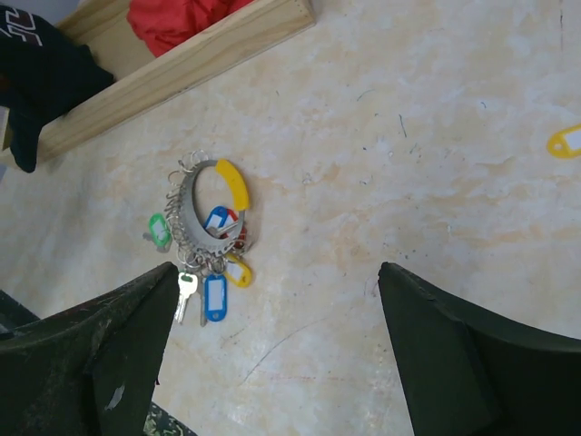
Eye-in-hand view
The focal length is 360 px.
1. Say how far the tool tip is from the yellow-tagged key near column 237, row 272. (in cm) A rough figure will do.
roughly 22 cm
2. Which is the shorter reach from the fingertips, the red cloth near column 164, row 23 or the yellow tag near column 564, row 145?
the yellow tag
